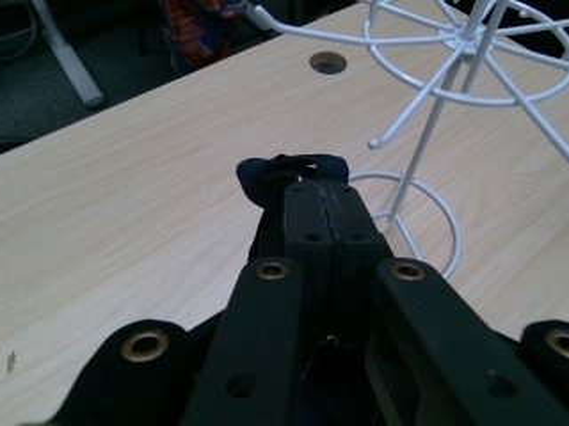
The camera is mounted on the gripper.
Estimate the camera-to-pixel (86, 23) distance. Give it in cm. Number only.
157.0
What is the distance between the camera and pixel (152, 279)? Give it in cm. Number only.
33.3
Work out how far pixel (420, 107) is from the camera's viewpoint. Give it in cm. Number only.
46.2
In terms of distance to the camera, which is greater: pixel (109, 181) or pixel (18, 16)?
pixel (18, 16)
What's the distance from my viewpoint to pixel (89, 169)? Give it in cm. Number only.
39.8
